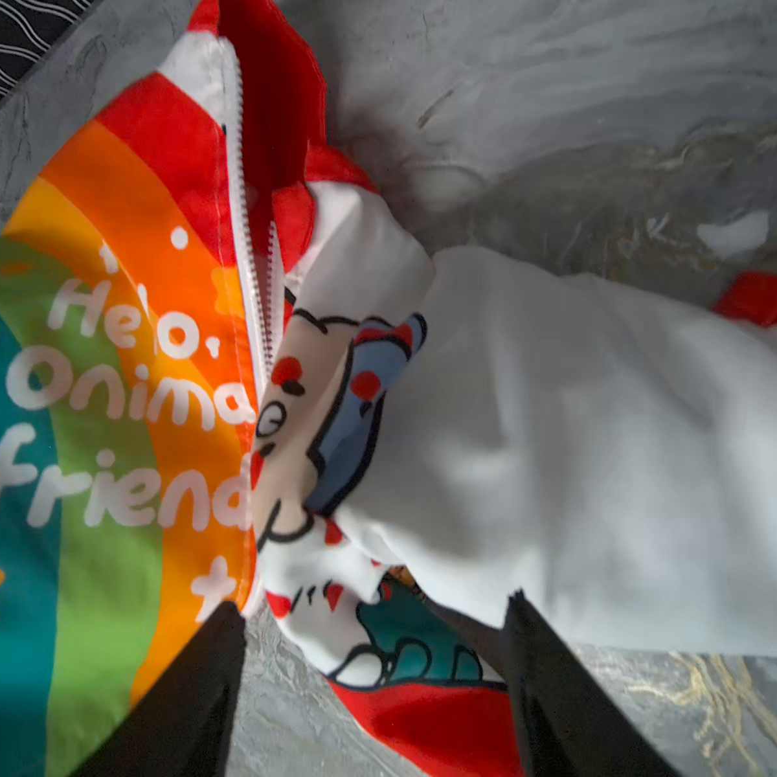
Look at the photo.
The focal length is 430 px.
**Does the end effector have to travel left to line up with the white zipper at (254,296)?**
yes

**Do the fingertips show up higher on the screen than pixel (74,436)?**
no

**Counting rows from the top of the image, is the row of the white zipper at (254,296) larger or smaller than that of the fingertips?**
smaller

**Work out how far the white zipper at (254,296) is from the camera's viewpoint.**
185 millimetres

